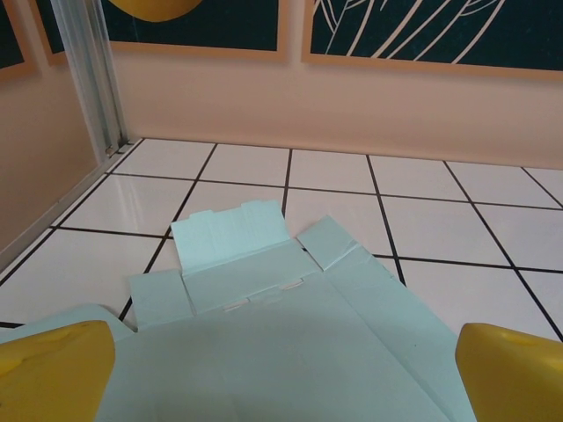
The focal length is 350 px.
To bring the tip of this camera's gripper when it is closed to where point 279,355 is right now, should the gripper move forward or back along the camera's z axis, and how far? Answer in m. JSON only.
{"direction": "forward", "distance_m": 0.121}

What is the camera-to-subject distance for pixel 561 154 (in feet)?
1.534

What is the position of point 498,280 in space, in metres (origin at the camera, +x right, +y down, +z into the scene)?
(0.175, 0.054, 0.277)

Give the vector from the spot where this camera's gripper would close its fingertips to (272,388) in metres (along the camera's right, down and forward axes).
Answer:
(-0.006, 0.066, 0.105)

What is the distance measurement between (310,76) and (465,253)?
28.3 centimetres

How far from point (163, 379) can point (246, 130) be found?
36.4 centimetres

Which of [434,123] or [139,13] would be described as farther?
[434,123]

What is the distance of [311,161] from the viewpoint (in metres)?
0.434

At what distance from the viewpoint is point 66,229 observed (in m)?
0.306

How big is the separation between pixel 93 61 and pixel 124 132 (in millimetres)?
102

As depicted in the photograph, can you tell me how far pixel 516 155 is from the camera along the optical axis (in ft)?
1.553

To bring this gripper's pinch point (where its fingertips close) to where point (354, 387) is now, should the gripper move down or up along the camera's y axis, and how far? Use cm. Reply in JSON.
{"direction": "down", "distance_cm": 6.7}

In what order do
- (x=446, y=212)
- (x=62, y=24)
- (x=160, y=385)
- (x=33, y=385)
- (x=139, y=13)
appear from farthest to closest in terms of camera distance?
(x=139, y=13)
(x=62, y=24)
(x=446, y=212)
(x=160, y=385)
(x=33, y=385)

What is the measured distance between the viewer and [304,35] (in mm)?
420

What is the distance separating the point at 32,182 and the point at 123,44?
211mm

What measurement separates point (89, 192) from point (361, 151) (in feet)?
1.140

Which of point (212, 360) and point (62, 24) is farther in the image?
point (62, 24)

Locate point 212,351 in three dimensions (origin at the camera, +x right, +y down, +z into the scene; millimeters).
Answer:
(-42, 86, 215)

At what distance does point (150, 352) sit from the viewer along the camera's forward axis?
21.2 cm

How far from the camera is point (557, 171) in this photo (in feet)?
1.444

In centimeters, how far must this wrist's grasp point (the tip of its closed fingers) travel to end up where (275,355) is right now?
13.3

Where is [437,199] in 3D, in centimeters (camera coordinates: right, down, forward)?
(17.0, -1.5, 37.4)

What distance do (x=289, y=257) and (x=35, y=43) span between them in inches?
13.94

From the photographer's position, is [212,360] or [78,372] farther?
[212,360]

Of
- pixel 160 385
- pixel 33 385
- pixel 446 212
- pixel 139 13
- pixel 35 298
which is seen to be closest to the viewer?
pixel 33 385

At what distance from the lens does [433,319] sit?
24.3 cm

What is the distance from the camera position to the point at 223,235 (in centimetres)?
29.2
